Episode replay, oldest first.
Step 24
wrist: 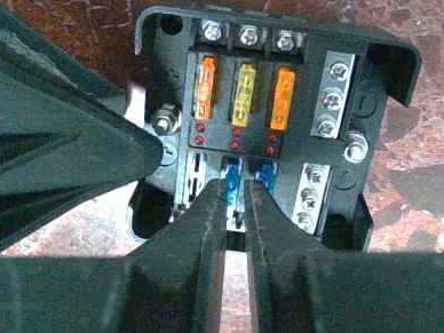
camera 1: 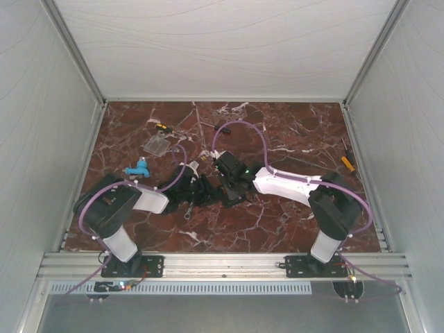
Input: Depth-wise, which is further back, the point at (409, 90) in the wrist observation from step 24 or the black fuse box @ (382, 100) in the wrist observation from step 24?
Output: the black fuse box @ (382, 100) in the wrist observation from step 24
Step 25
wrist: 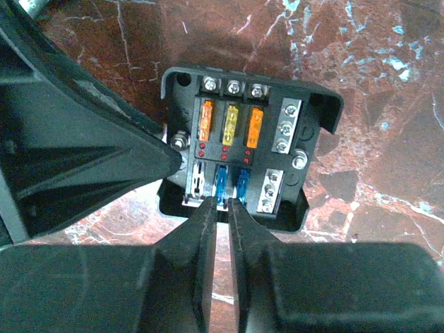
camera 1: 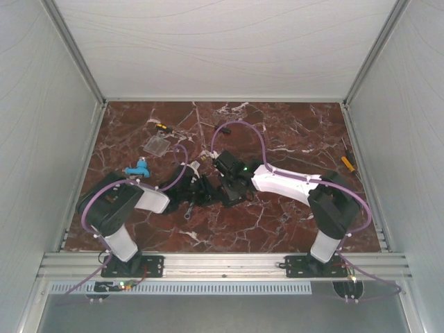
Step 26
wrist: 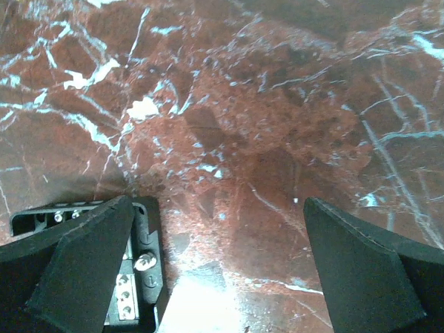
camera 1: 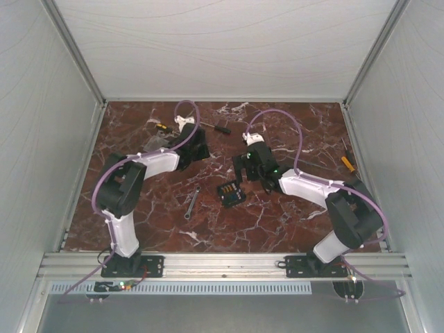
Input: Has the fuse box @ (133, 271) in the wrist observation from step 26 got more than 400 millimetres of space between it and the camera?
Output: no
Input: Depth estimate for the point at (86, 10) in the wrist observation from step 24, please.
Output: 163 millimetres
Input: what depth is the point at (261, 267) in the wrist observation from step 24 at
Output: 77 millimetres
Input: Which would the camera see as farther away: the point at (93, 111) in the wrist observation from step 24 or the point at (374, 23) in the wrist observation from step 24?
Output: the point at (374, 23) in the wrist observation from step 24
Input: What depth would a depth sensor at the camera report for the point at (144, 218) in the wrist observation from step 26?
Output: 187 millimetres
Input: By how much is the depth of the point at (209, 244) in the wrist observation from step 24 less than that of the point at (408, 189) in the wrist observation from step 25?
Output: 95 millimetres
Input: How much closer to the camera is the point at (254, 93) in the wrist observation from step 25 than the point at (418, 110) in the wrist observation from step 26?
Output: 57 millimetres
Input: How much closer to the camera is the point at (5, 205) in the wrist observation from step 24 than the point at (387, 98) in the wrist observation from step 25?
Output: 32 millimetres
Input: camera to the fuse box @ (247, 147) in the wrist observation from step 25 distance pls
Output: 150 millimetres
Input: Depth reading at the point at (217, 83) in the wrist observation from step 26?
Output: 202 millimetres
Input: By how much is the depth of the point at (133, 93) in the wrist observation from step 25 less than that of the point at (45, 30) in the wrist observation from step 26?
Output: 39 millimetres
